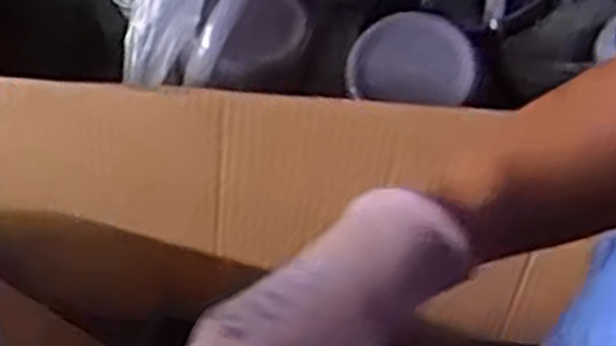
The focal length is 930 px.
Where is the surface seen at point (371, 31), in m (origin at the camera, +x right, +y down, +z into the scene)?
(0.045, -0.102, 0.678)

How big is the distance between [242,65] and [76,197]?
15.6 centimetres

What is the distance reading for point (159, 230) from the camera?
0.70 metres

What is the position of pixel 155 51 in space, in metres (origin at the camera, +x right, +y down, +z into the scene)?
(-0.109, -0.087, 0.652)

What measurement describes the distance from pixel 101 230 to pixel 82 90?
0.435 ft

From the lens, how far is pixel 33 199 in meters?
0.67

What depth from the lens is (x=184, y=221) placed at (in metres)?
0.69

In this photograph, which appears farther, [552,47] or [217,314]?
[552,47]

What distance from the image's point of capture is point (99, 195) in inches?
26.41

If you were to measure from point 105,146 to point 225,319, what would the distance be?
0.31 m

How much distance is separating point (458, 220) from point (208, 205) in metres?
0.32

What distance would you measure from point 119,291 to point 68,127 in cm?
17.0

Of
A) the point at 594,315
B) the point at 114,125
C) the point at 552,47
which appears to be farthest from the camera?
the point at 552,47

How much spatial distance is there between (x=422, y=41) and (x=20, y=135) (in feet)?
0.96

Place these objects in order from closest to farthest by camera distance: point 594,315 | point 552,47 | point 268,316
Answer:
1. point 594,315
2. point 268,316
3. point 552,47

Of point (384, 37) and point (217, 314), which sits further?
point (384, 37)

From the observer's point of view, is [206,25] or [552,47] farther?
[552,47]

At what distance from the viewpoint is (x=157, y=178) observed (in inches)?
25.85

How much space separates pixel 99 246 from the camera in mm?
704

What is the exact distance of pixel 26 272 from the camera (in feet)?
2.35

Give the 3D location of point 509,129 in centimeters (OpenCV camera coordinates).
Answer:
(8.9, -1.9, 42.4)

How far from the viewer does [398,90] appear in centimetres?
67.7

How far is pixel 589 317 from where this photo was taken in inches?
12.63
